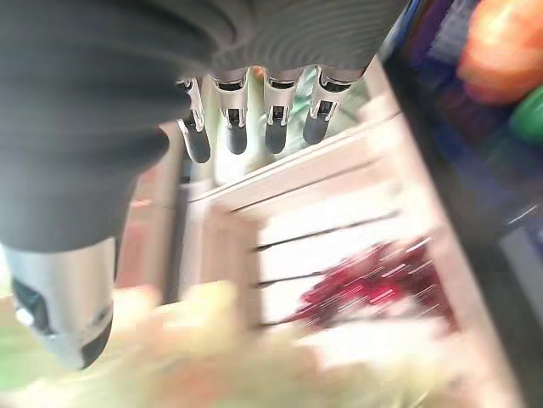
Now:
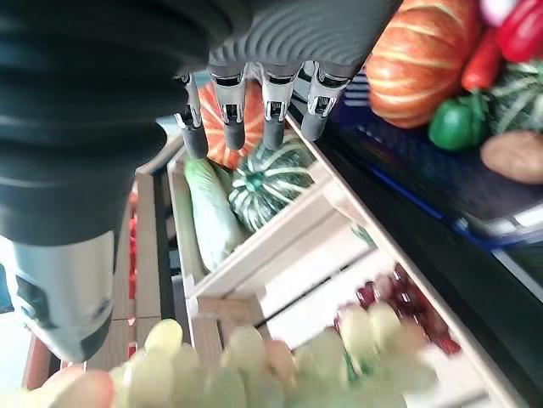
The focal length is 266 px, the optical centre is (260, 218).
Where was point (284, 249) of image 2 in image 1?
[308, 184]
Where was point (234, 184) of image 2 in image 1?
hidden
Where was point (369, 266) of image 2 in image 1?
[389, 228]
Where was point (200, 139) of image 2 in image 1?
on the gripper
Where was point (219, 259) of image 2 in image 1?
[239, 174]
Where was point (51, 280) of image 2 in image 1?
on the gripper
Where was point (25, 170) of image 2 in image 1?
on the gripper
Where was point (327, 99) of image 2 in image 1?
on the gripper
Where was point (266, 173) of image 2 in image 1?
hidden
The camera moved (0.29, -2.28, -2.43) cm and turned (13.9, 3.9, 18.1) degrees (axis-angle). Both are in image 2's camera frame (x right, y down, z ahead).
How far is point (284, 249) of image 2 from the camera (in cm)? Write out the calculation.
Match in image 1: (308, 184)
Lens distortion: small
Without the rotation = (308, 184) rotated by (-13.9, -3.9, -18.1) degrees = (287, 238)
Disparity in y = 238 - 249 = -11 px
Pixels from centre = 238 - 218 = 20 px
Depth = (focal length * move down - pixels from centre * move ahead) / disparity = (266 * (-2.28) - 20 * (-2.43)) / (-11) = (-606.48 - (-48.6)) / (-11) = -557.88 / (-11) = 50.7 cm
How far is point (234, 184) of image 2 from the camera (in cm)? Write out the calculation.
Match in image 1: hidden, so can't triangulate
Depth by eye ~ 56.5 cm
